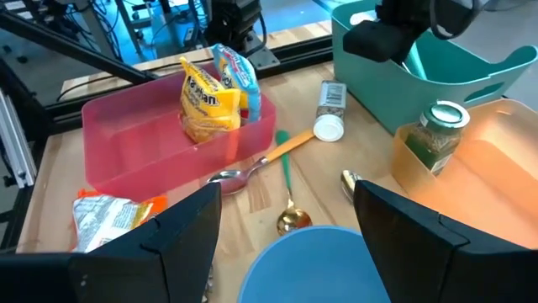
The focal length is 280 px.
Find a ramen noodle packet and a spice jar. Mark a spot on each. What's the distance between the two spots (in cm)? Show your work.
Ramen noodle packet: pixel (234, 66), depth ~ 38.6 cm
Spice jar: pixel (434, 138), depth ~ 29.4 cm
Gap in the image plane ~ 24.9 cm
Depth gap = 38.6 - 29.4 = 9.2 cm
Straight-line distance = sqrt(gap in the image plane**2 + depth gap**2) = sqrt(24.9**2 + 9.2**2) = 26.5 cm
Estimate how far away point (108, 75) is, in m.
0.599
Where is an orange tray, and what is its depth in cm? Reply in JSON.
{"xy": [482, 192], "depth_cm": 34.6}
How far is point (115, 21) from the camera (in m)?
2.228
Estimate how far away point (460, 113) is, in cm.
28.9
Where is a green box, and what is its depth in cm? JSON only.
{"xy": [382, 77], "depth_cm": 38.7}
